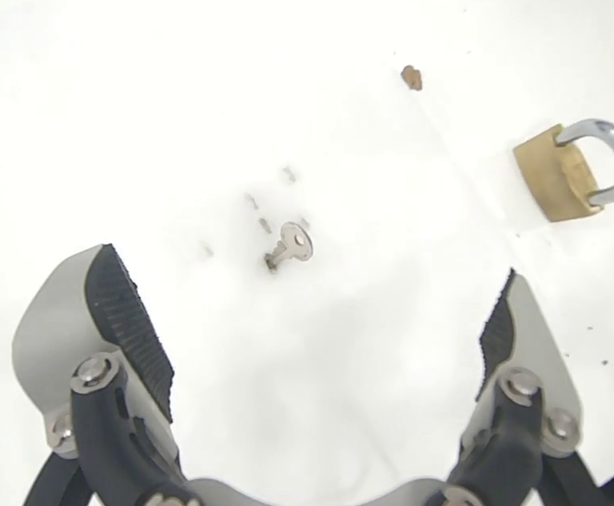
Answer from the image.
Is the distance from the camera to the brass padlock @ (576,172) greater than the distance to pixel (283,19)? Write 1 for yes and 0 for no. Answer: 0
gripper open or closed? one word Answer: Open
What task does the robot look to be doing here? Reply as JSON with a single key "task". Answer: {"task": "likely picking up the key, possibly to use with the padlock"}
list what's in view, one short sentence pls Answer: A small silver key, a brass padlock, a small brown lump and some dark specks on a white surface, plus the gripper's two fingers.
